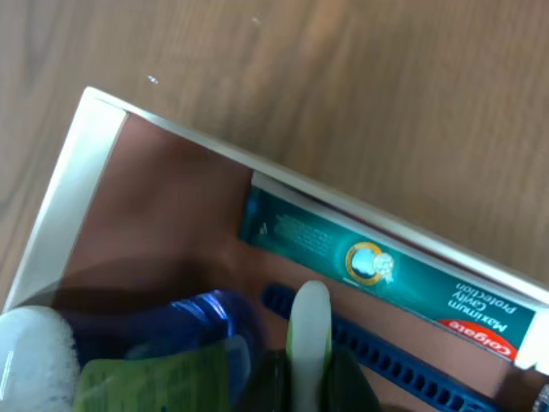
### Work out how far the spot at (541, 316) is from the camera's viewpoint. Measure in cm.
12.4 centimeters.

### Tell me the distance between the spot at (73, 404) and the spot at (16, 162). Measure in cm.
25.4 centimeters.

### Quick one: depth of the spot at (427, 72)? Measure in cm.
16.7 centimeters.

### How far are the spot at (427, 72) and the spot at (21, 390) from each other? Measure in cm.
16.8 centimeters.

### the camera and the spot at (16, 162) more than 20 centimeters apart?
Yes.

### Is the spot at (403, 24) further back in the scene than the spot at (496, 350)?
Yes.

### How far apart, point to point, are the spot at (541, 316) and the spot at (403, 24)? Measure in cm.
12.2 centimeters.

